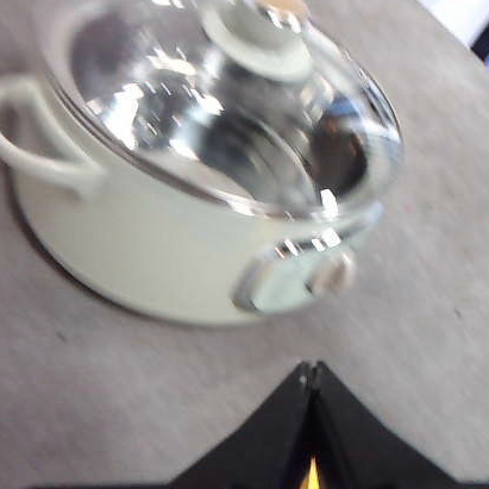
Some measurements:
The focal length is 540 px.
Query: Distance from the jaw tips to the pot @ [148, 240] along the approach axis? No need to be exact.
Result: The pot @ [148, 240] is 17 cm ahead.
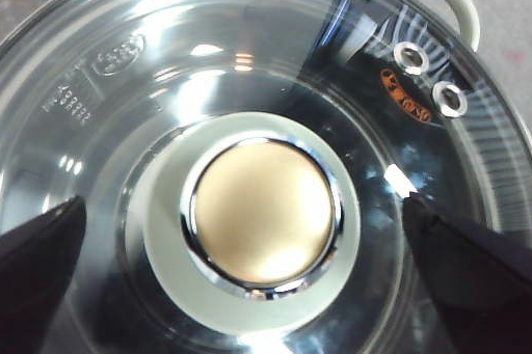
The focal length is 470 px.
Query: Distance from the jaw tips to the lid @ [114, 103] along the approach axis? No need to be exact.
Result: The lid @ [114, 103] is 10 cm ahead.
